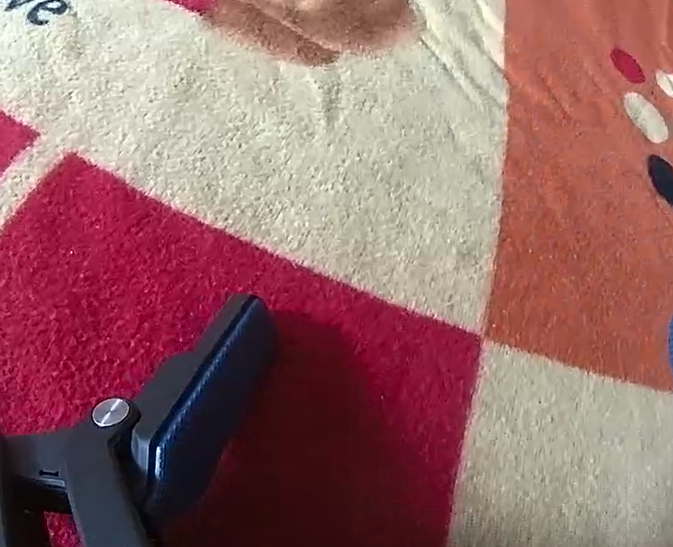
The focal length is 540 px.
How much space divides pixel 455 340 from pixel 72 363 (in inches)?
3.75

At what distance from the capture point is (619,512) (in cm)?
12.1

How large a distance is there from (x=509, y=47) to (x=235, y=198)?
0.527 feet

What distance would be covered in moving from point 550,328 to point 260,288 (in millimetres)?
83

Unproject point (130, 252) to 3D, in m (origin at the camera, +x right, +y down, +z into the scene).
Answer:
(-0.051, -0.003, 0.127)

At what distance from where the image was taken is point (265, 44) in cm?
17.9

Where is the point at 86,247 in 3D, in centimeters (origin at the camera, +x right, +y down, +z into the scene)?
(-6.3, -0.3, 12.4)

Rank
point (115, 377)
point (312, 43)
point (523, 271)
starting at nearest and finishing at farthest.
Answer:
1. point (115, 377)
2. point (523, 271)
3. point (312, 43)

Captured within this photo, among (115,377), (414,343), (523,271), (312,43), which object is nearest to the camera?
(115,377)

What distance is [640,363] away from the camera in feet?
0.491

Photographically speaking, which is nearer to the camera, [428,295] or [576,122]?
[428,295]

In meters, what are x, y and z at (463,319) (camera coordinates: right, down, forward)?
(0.034, 0.013, 0.144)

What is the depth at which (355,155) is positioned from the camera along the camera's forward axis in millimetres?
163

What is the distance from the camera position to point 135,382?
4.41 inches

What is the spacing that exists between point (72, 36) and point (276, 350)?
0.125 metres

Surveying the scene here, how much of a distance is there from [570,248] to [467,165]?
0.045 meters

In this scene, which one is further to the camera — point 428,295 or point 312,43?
point 312,43

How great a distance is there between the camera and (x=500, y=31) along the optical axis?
9.13 inches

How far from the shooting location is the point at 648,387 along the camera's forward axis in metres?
0.145

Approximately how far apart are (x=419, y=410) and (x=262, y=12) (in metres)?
0.152

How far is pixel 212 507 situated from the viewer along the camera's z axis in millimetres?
103

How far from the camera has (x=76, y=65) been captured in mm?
150

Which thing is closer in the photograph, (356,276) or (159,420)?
(159,420)
